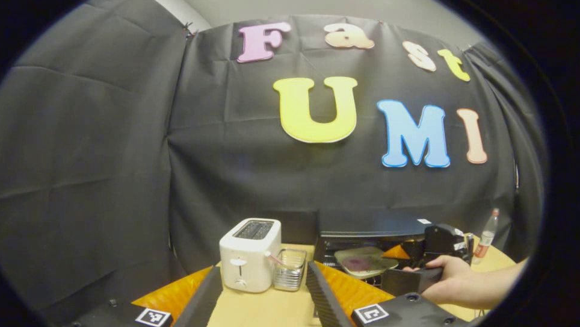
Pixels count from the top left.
Input: So how much further back is the surface at (285, 48) than the oven at (369, 239), then in cm?
Output: Roughly 44.3 centimetres.
Input: Quick one: depth of the surface at (261, 221) in cm?
Output: Roughly 61.0 centimetres.
Input: Tell me which of the surface at (296, 288) and the surface at (267, 177) is more distant from the lens.
Output: The surface at (267, 177).
Input: please estimate depth for the surface at (184, 112)
Report lengths in cm.
Output: Roughly 80.4 centimetres.
